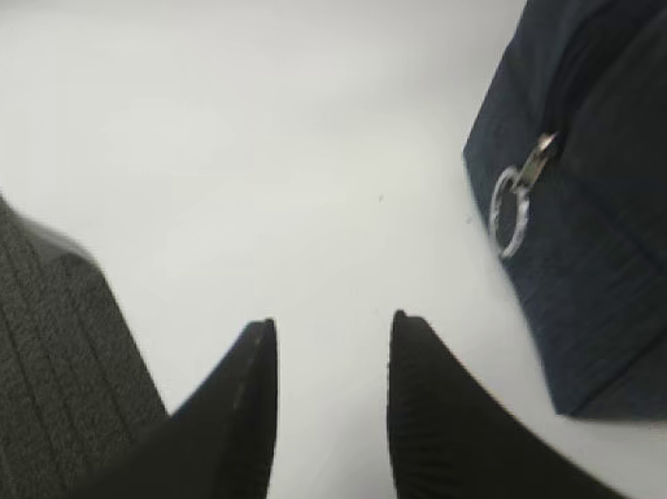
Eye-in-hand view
Query: depth from camera for the point at (203, 363)
Answer in centimetres.
Result: 24.6 centimetres
Query: Tell me the distance from the viewpoint to the point at (36, 325). Answer in centimetres.
Result: 97.9 centimetres
Query: What's the camera depth reading for the point at (452, 430) in centimetres?
Result: 8.1 centimetres
Query: Find the depth of the point at (235, 489). Answer in centimetres.
Result: 7.4 centimetres
Query: how far is it the point at (36, 325) to the point at (528, 125)
Answer in centimetres.
Result: 94.9 centimetres
